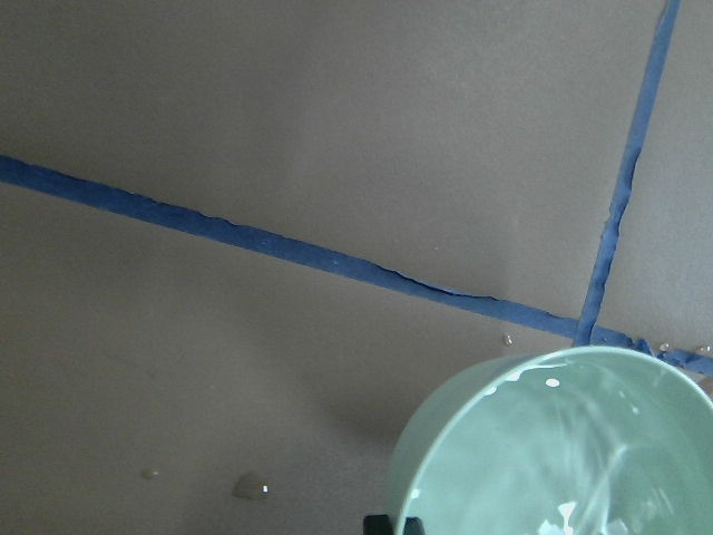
### Give me the depth of the point at (8,366).
Options: 9.6 centimeters | 43.0 centimeters | 4.6 centimeters | 20.4 centimeters
20.4 centimeters

### Determine whether the point at (7,230) or the point at (498,42) is closer to the camera.
Options: the point at (498,42) | the point at (7,230)
the point at (7,230)

### Of the point at (62,192) and the point at (330,394), is the latter farther from the camera?
Options: Yes | No
Yes

### What is the depth value of the point at (266,485)?
Options: 35.4 centimeters | 23.2 centimeters
23.2 centimeters

